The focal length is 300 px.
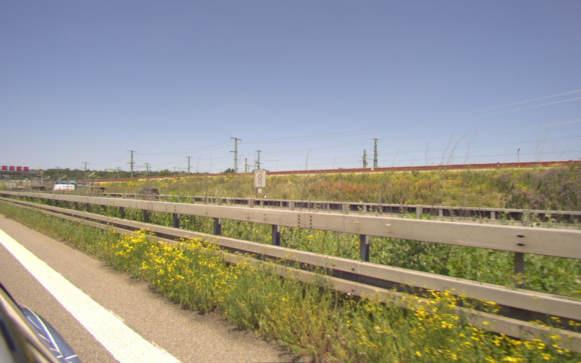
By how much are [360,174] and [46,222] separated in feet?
106

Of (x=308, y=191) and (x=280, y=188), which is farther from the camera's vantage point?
(x=280, y=188)

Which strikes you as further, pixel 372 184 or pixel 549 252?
pixel 372 184

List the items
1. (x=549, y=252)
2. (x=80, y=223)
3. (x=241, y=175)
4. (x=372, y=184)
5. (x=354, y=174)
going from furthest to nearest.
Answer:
1. (x=241, y=175)
2. (x=354, y=174)
3. (x=372, y=184)
4. (x=80, y=223)
5. (x=549, y=252)

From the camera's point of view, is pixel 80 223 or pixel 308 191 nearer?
pixel 80 223

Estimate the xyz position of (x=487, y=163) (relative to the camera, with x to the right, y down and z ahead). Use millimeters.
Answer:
(19147, -1606, 28678)

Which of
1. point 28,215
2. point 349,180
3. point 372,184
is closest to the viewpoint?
point 28,215

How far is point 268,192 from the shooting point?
37742 mm

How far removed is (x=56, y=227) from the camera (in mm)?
8926

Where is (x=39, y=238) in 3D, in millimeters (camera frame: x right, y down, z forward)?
(-7050, 1607, 8648)

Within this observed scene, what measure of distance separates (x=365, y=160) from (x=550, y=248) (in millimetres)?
66957

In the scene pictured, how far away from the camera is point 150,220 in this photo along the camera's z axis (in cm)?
911

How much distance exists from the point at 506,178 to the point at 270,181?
27514mm

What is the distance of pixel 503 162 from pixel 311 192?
1814 cm

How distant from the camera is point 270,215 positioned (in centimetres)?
694

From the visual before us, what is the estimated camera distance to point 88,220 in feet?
25.1

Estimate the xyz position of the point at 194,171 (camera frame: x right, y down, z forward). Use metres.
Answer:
(-1.57, -0.16, 5.19)

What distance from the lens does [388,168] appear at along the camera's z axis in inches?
1377

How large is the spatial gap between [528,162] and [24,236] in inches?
1349

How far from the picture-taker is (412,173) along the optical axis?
104 ft

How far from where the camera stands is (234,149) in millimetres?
72200

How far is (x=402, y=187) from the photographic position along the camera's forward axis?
86.8ft

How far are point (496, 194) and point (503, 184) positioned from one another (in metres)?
1.36
